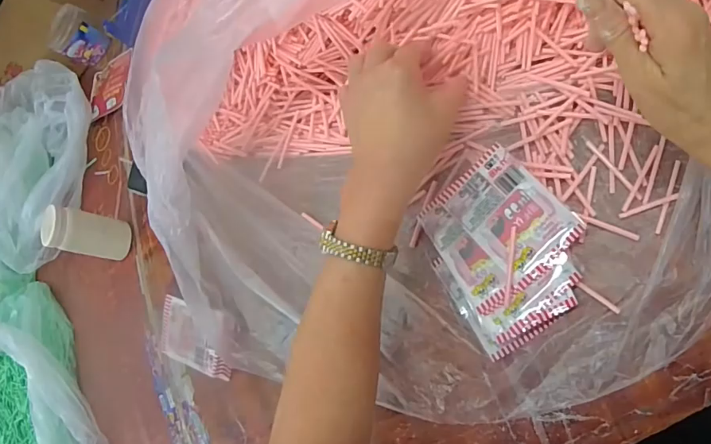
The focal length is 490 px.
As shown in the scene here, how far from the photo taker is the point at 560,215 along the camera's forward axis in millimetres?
337

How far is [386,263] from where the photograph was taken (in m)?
0.346

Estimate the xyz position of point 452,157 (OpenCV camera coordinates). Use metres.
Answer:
(0.082, -0.055, 0.410)

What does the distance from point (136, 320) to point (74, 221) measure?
0.159m

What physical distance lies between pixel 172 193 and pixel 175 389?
279 millimetres

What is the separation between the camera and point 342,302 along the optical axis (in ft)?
1.079

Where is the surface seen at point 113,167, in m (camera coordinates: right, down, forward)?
(-0.406, -0.091, 0.735)

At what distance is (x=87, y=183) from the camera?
766 millimetres

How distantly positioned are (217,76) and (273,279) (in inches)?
7.87

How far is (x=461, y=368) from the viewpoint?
0.373 metres

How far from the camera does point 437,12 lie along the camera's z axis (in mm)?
414

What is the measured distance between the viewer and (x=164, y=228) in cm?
41.9

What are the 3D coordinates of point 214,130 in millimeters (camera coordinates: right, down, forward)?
(-170, -107, 556)

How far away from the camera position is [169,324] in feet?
1.785

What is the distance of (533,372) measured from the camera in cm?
34.1
